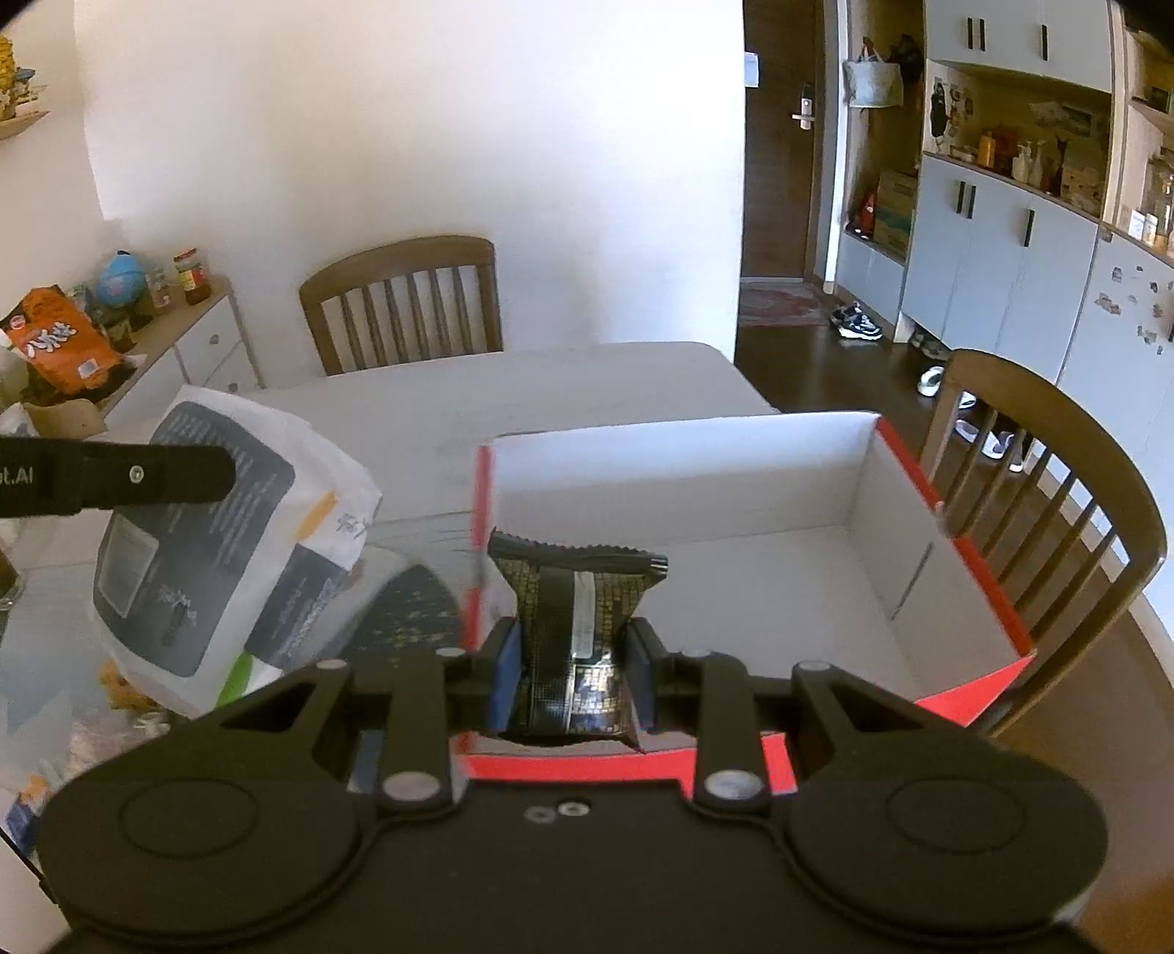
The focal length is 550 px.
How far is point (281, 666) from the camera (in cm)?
17.5
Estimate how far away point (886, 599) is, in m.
0.342
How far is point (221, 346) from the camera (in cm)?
107.7
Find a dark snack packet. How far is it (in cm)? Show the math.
Location: (577, 594)
Endpoints: (549, 745), (579, 548)
Apparent size = √((579 − 549)² + (745 − 548)²) = 199 px
Real size ≈ 4.7 cm
Distance = focal length × real size / apparent size = 550 × 4.7 / 199 = 13.0 cm
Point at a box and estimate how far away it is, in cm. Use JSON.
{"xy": [797, 531], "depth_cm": 40.8}
